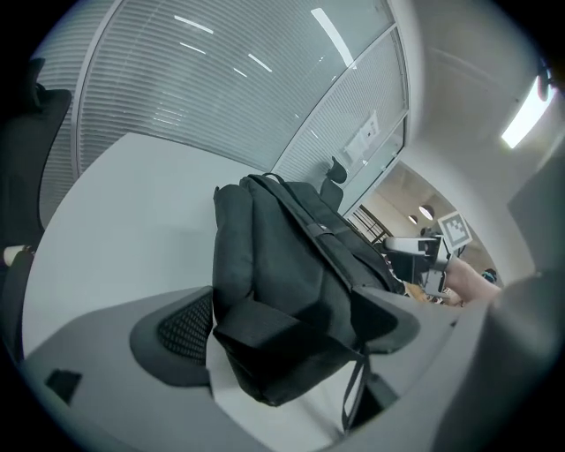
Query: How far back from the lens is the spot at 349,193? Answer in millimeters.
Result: Approximately 1788 millimeters
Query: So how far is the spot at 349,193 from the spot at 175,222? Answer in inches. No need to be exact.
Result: Approximately 79 inches
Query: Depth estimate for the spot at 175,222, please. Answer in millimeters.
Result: Approximately 237 millimeters
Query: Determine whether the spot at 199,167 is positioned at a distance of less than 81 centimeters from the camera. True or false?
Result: True
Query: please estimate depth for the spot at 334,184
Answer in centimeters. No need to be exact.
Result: Approximately 103 centimeters
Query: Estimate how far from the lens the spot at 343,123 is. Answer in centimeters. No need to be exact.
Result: Approximately 81 centimeters
